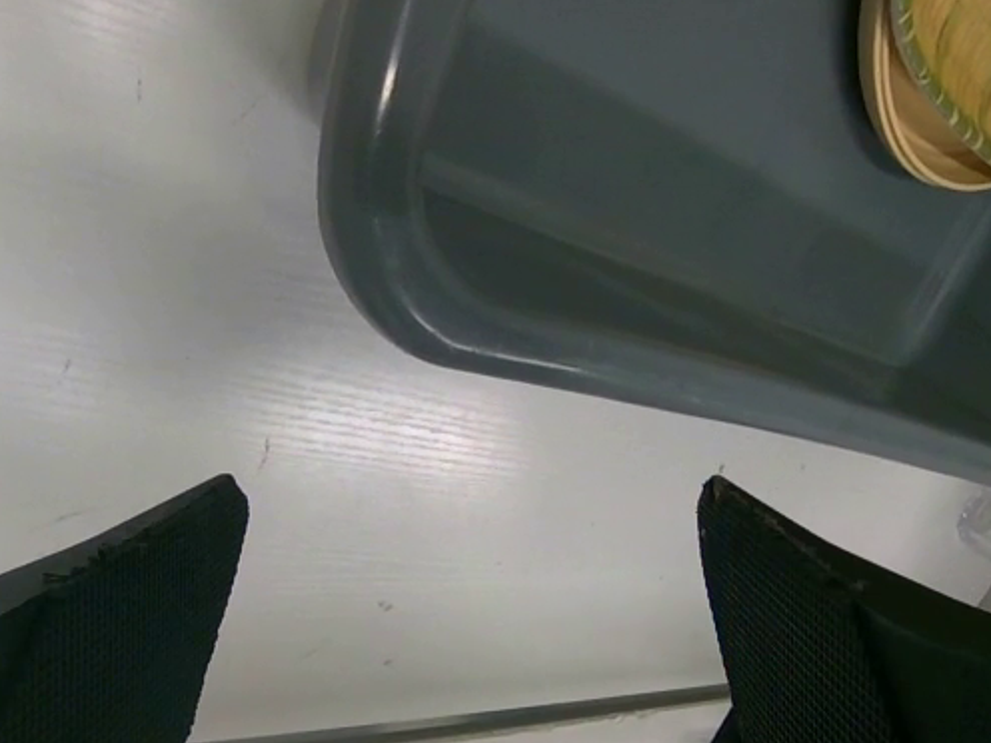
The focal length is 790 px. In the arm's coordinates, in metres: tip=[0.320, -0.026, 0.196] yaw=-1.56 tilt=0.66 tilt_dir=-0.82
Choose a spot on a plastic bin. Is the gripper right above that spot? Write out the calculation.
Plastic bin: pixel (610, 180)
Spot straight below the gripper: (241, 252)
Error right in the picture ≈ 0.164 m
Error up in the picture ≈ 0.012 m
Picture right, in the arm's axes = (cos(yaw), sin(yaw)) = (cos(-1.56), sin(-1.56)) = (0.011, -1.000)
Picture up, in the arm's axes = (-sin(yaw), cos(yaw)) = (1.000, 0.011)
Move = error right * picture right + error up * picture up = 0.164 * (0.011, -1.000) + 0.012 * (1.000, 0.011) = (0.014, -0.164) m
Target = tip + move = (0.320, -0.026) + (0.014, -0.164) = (0.334, -0.190) m
Distance to move = sqrt(0.014^2 + (-0.164)^2) = 0.165 m
Lined up (within 0.02 m)? 0.165 >= 0.02, so no
